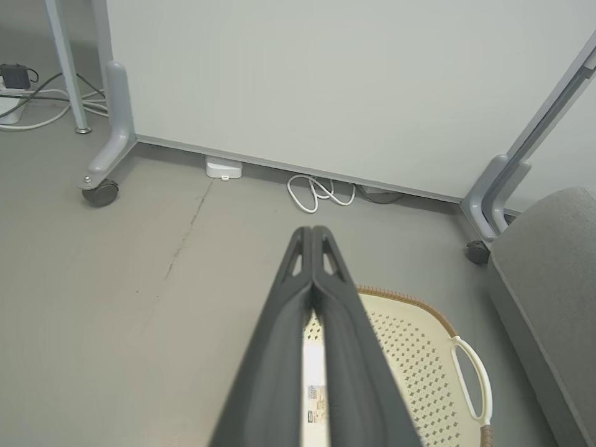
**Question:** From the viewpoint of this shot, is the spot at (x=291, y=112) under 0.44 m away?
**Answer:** No.

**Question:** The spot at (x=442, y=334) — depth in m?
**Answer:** 0.446

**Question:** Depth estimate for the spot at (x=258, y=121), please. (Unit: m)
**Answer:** 0.724

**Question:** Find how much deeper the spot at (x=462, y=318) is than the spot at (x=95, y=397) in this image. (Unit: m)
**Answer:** 0.216

